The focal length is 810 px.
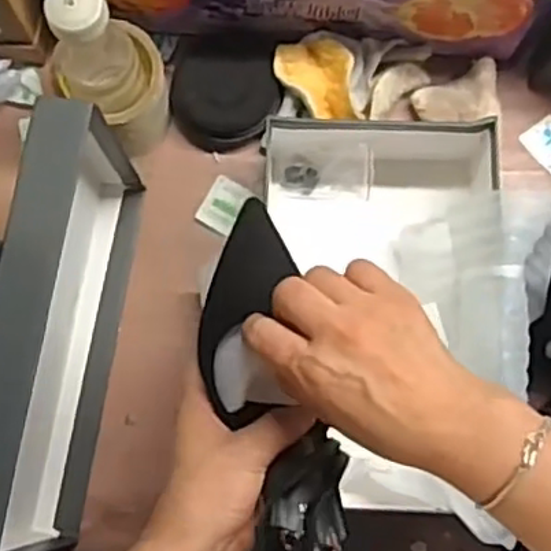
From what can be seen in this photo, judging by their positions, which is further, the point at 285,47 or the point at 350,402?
the point at 285,47

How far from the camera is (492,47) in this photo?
68.9 cm

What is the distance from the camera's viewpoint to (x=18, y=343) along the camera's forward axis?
1.625 feet

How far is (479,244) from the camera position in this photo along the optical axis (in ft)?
2.034

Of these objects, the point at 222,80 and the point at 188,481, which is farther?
the point at 222,80

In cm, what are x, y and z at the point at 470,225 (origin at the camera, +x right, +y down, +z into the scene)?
(14.9, -3.8, 62.6)

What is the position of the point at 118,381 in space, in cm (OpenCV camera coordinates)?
(-13.1, 8.9, 66.9)

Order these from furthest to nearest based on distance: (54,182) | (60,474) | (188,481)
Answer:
(60,474), (54,182), (188,481)

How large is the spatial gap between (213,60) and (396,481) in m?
0.374

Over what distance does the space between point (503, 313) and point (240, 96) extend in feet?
0.906

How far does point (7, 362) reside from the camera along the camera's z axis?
0.493 meters

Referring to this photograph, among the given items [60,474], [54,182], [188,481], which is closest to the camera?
[188,481]

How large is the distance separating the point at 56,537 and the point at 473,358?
35.5cm

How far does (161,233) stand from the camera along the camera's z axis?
0.692 metres

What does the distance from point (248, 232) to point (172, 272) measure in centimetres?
21.9

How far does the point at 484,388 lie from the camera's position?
1.314 feet

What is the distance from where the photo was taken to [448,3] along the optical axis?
0.635 m

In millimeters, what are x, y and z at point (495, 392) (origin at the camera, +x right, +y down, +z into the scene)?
(108, 58, 399)

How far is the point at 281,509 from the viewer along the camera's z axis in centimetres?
42.8

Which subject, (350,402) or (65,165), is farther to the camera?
(65,165)

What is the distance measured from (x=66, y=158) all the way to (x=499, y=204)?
0.314 meters

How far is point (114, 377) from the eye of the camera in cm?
66.9

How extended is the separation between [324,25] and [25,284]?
0.346 m
